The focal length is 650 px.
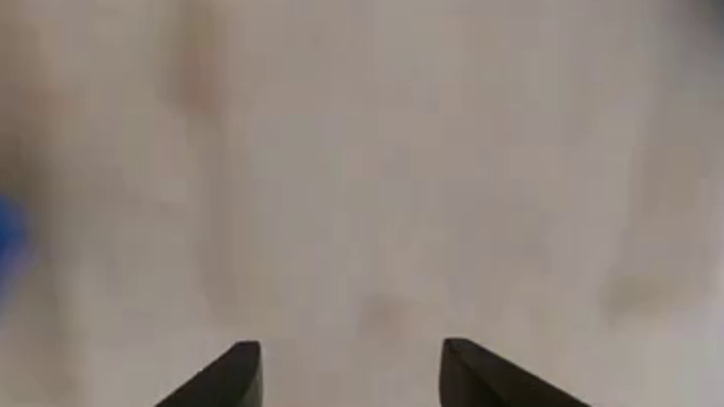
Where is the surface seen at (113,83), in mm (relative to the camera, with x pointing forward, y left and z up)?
(169, 66, 32)

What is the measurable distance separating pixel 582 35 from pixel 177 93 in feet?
0.403

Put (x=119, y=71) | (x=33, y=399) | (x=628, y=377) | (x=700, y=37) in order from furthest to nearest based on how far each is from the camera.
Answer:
(x=628, y=377)
(x=700, y=37)
(x=33, y=399)
(x=119, y=71)

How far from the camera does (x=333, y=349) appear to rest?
0.225 metres

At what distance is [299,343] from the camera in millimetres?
219

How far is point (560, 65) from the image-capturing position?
211 mm

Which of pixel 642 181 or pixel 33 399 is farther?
pixel 642 181

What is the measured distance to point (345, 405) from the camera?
236 millimetres

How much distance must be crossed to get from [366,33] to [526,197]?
81mm

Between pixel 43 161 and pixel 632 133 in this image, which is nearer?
pixel 43 161

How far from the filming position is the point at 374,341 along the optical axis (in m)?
0.229

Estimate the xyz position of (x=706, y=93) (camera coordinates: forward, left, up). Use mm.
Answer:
(233, -113, 36)

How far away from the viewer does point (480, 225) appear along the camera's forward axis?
0.736 feet

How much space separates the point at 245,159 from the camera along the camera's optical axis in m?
0.189

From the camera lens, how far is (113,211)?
0.182 metres

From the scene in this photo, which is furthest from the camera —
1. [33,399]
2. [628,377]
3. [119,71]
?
[628,377]

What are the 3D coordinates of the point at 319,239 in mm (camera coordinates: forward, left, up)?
(207, 14, -12)

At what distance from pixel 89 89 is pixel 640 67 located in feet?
0.554

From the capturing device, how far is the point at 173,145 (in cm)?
18.0

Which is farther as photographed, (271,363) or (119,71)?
(271,363)

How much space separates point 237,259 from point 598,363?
15.7 cm

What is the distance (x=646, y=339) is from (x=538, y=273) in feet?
0.219

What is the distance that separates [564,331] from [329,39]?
0.482 feet
